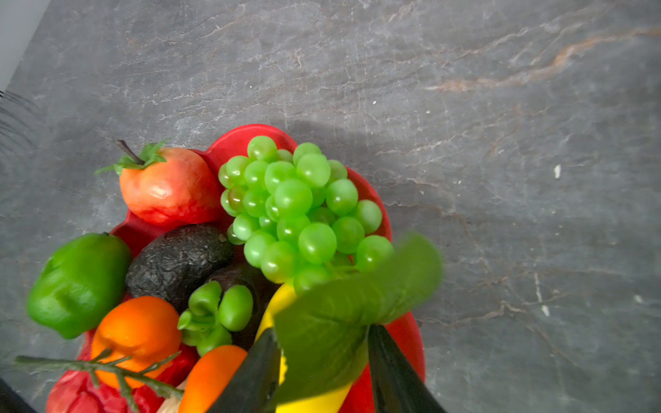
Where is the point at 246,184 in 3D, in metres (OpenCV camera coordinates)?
(-0.046, -0.011, 0.138)

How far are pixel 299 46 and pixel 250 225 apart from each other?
0.673 feet

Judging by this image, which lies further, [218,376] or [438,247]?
[438,247]

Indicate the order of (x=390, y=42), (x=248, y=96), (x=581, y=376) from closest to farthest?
(x=581, y=376) < (x=390, y=42) < (x=248, y=96)

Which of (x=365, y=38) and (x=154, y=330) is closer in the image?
(x=154, y=330)

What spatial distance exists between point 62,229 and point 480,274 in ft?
1.474

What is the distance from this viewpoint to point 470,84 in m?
0.192

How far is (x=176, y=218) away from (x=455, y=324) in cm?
21.2

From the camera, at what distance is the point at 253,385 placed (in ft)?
0.212

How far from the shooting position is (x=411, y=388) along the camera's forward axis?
0.061 meters

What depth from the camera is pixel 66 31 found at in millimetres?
384

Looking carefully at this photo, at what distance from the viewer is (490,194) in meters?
0.171

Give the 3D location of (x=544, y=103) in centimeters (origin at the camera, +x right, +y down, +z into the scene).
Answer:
(16.8, -7.2, 17.5)

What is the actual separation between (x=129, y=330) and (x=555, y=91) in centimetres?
31.7

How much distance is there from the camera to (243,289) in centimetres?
15.3

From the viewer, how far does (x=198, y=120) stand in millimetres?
264

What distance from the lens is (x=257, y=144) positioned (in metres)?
0.140

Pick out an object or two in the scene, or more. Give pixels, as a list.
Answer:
- scalloped red plastic fruit bowl [250, 135]
- glossy yellow plastic lemon [277, 304]
